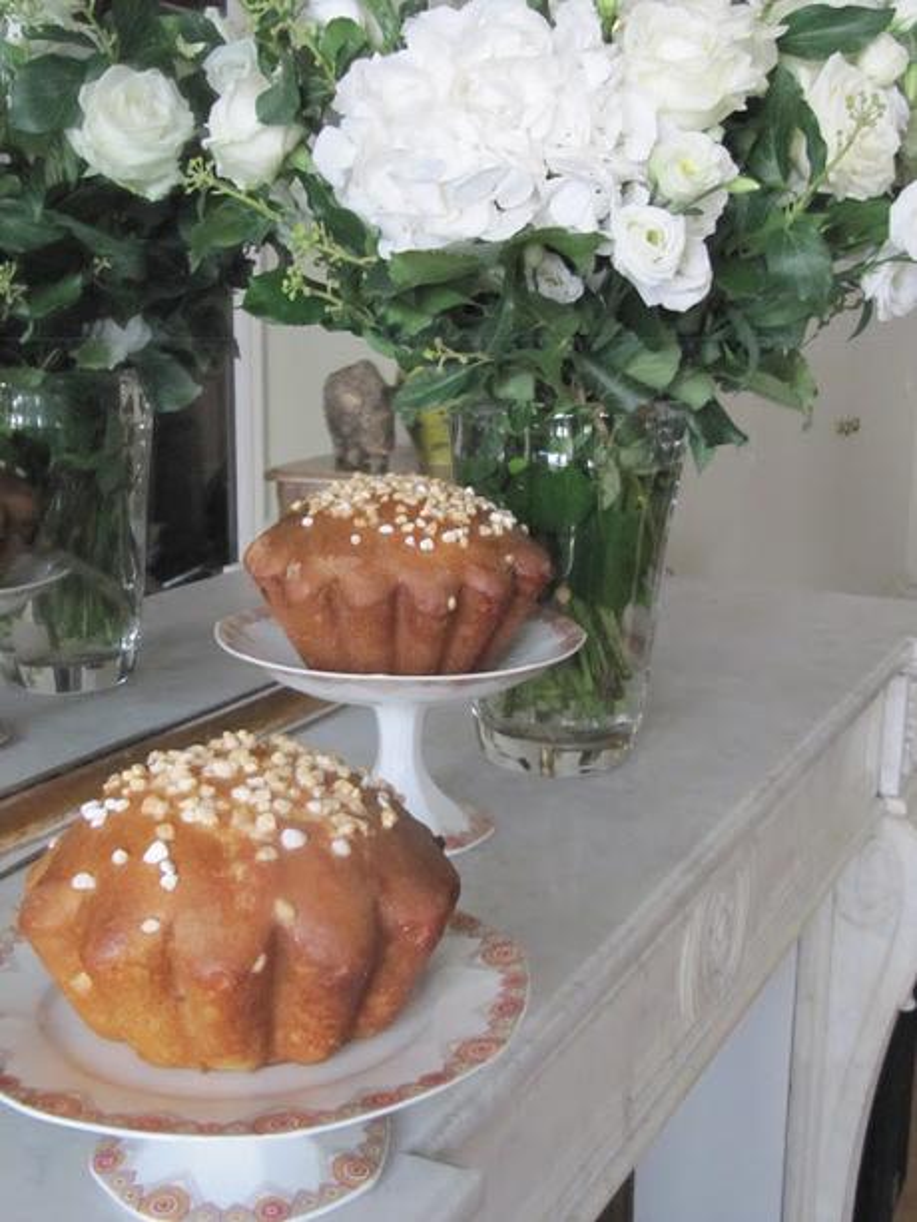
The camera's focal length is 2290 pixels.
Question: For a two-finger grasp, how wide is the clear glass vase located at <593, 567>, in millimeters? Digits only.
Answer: 152

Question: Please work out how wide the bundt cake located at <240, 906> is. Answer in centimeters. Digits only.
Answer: 20.0

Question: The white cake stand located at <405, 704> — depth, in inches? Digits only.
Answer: 56.1

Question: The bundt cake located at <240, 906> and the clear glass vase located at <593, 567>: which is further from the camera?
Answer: clear glass vase

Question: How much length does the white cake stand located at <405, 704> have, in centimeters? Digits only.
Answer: 22.4

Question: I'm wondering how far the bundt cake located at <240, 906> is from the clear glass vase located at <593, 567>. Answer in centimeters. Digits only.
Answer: 56.9

